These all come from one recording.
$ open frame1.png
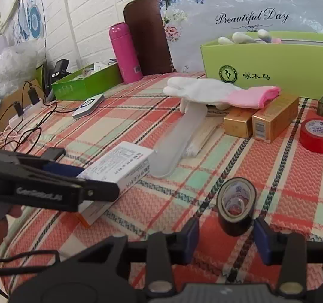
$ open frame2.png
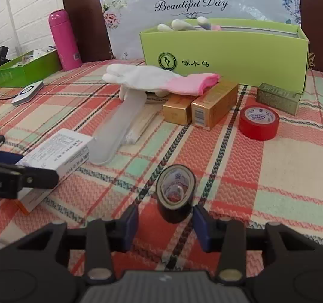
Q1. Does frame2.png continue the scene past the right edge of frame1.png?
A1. yes

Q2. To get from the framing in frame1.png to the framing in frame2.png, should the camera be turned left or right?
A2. right

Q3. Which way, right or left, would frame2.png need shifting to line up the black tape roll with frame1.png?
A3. right

